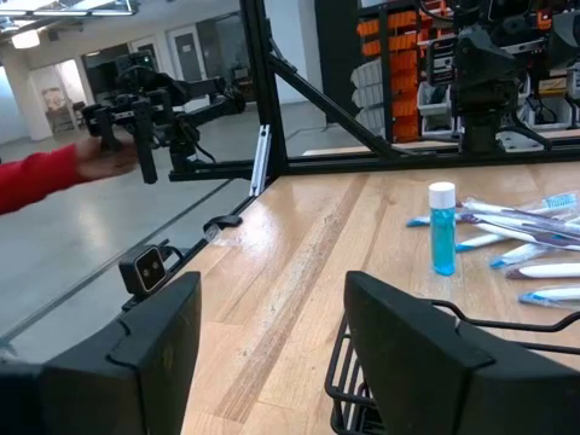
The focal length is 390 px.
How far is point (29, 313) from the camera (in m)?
2.172
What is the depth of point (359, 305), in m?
0.094
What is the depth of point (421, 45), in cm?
212.5
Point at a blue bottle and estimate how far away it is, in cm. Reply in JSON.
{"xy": [441, 189], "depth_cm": 36.5}
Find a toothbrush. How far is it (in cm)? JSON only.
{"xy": [562, 201], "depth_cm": 45.4}
